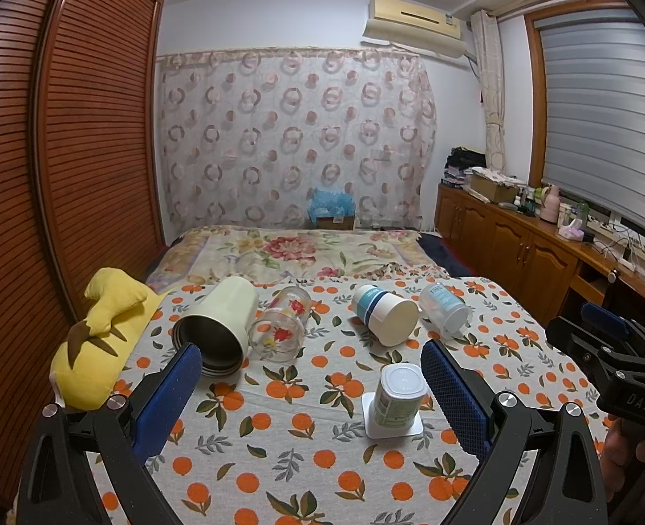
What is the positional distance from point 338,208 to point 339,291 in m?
1.74

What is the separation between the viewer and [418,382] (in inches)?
9.13

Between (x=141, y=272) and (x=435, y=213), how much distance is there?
7.744 ft

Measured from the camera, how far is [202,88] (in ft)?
5.63

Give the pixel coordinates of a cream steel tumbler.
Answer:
[217,326]

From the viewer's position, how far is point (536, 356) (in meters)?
0.32

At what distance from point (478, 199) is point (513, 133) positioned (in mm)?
722

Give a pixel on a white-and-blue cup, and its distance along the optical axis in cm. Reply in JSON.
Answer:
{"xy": [383, 319], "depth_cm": 33.9}

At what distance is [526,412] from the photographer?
0.178 ft

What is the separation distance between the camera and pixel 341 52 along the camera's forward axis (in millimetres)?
1725

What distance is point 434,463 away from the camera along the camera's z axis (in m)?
0.20

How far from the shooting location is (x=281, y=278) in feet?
3.56

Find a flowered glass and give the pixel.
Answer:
(283, 328)

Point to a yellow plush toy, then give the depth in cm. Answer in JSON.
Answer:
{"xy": [99, 337], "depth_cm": 41.2}

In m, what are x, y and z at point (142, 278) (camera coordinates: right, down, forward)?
(-0.763, 0.065, 0.982)

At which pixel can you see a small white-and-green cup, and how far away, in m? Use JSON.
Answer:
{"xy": [398, 395], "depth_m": 0.219}

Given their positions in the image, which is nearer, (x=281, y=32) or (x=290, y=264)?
(x=290, y=264)

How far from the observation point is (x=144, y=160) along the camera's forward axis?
103.4cm

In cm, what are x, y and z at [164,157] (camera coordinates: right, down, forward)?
(-132.0, -89.4, 190.4)

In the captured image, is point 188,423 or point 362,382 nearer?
point 188,423

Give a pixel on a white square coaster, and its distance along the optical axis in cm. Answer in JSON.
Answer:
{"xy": [375, 430], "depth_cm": 24.3}

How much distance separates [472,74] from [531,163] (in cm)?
107.6

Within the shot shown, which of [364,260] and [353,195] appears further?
[353,195]
